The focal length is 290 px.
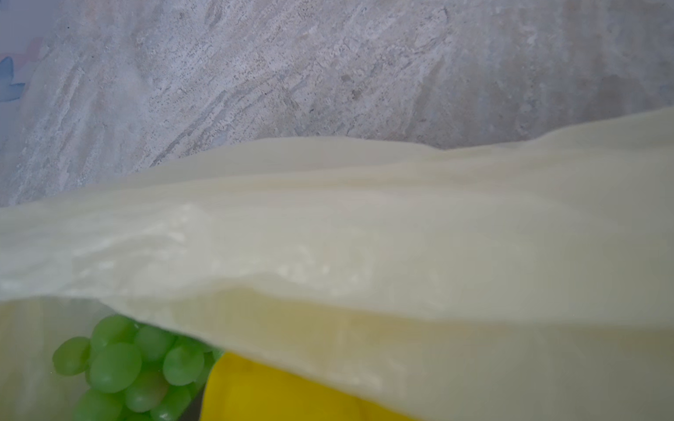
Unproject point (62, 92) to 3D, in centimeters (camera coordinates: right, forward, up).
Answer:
(-28.7, 30.2, 11.6)

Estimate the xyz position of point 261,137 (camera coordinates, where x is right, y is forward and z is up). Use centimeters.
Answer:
(-5.3, 20.2, 4.7)

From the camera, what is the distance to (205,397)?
7.4 cm

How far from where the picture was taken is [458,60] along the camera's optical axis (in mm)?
162

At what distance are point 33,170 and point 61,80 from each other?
9.3cm

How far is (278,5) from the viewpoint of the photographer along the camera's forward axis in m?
0.21

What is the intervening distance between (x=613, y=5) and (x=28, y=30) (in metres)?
0.60

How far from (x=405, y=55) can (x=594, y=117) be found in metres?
0.10

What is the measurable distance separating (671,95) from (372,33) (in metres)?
0.15

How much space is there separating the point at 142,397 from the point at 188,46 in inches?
9.34

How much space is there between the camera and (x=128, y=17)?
282mm

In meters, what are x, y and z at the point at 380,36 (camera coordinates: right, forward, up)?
(0.027, 0.181, 0.102)

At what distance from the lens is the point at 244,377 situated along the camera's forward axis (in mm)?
77

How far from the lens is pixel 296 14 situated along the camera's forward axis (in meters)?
0.21

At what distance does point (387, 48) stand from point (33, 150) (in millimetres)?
375

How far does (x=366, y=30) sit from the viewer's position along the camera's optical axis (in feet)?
0.61

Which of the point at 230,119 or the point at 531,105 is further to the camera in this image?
the point at 230,119

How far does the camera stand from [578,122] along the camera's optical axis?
137 millimetres

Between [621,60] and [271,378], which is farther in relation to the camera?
[621,60]

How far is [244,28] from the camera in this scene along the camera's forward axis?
0.735 ft

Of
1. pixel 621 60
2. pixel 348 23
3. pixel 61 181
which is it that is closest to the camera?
pixel 621 60

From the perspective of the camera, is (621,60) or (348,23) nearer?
(621,60)

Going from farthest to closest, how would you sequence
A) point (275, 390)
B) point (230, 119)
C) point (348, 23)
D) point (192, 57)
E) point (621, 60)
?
point (192, 57) > point (230, 119) > point (348, 23) > point (621, 60) > point (275, 390)
